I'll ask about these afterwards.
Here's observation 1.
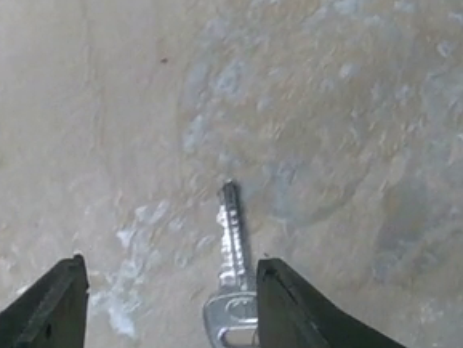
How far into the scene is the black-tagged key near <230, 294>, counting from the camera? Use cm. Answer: 20.9 centimetres.
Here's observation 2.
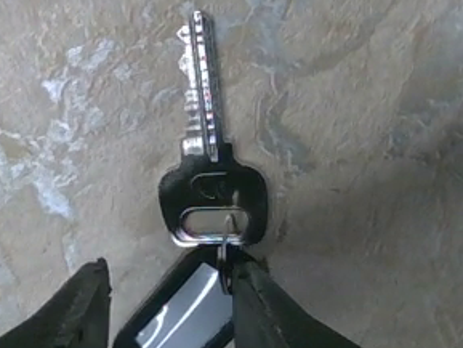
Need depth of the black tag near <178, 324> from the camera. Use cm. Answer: 16.7 centimetres.
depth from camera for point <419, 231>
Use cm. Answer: 15.6 centimetres.
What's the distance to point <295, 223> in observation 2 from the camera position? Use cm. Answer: 15.8 centimetres.
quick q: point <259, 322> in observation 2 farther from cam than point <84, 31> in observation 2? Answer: No.
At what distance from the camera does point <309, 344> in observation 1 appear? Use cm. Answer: 10.3 centimetres.
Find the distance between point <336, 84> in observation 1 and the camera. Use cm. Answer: 19.7 centimetres.
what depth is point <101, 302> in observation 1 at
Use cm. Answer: 21.4 centimetres.
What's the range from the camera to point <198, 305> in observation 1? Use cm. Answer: 21.0 centimetres.
